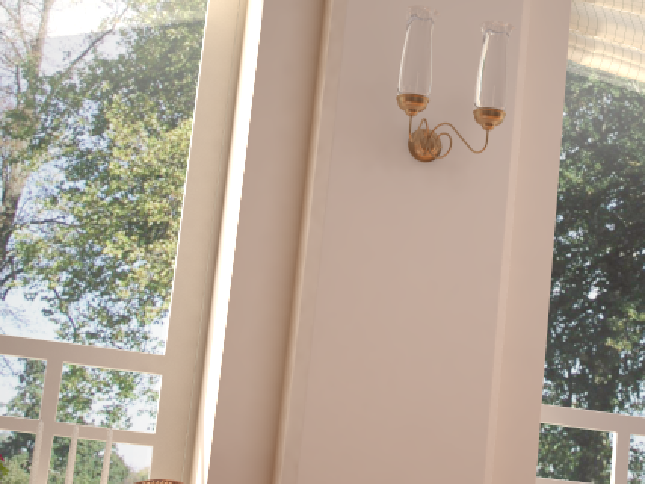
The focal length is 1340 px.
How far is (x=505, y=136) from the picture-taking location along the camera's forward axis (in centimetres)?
391

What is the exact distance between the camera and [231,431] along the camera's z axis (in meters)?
3.71

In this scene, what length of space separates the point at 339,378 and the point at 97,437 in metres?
0.80

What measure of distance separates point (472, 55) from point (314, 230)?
2.35ft

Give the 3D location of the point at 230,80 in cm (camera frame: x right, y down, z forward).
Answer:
(-29, -51, 427)

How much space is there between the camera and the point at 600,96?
4583 millimetres

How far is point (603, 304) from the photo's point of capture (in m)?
4.44

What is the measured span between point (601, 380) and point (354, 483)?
116 cm

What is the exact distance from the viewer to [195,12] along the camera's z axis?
4.29m

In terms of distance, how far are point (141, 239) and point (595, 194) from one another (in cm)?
154

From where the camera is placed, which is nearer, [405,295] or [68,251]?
[405,295]

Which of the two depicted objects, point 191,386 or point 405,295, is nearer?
point 405,295

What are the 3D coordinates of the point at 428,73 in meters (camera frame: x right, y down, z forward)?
(0.28, -0.45, 3.61)

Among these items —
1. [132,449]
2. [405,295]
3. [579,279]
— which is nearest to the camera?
[405,295]

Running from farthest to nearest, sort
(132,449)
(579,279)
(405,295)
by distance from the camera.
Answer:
(579,279) → (132,449) → (405,295)

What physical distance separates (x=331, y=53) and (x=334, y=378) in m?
0.93

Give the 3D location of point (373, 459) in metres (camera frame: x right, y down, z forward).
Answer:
(0.14, 0.59, 3.64)

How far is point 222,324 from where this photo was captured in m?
3.82

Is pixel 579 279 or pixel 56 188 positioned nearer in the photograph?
pixel 56 188

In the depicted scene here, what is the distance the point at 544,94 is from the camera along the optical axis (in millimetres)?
4130

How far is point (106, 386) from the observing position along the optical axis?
4.01 meters

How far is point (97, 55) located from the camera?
419 cm

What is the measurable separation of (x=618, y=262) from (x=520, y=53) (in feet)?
2.97
